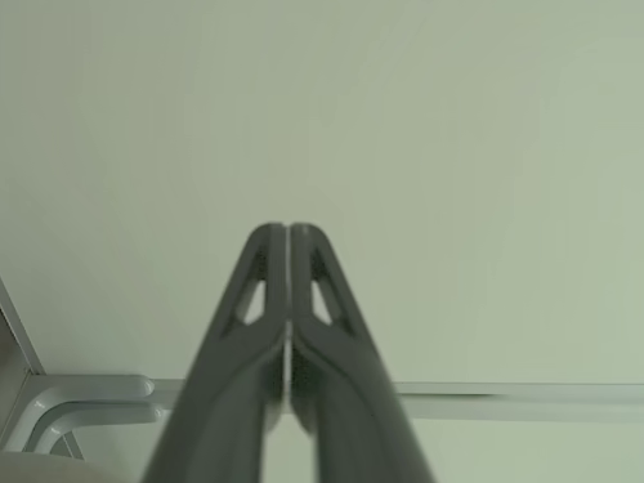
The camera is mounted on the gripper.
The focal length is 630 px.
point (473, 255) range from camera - 71.2 cm
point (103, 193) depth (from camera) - 67.3 cm
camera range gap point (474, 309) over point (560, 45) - 21.2 cm
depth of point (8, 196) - 67.8 cm
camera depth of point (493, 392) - 86.4 cm
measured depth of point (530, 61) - 56.4 cm
